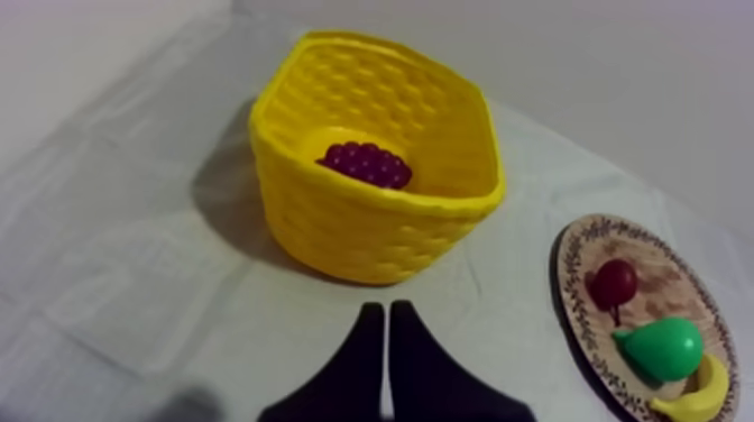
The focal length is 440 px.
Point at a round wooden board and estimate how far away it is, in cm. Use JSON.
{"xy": [662, 271], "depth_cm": 48.3}
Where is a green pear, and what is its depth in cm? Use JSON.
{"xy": [662, 348], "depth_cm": 33.2}
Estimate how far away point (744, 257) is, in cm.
59.4
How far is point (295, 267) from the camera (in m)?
0.35
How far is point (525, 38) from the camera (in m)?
0.58
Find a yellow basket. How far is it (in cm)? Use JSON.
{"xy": [370, 229], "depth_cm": 28.7}
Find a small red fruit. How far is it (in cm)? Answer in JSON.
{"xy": [613, 284], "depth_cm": 39.4}
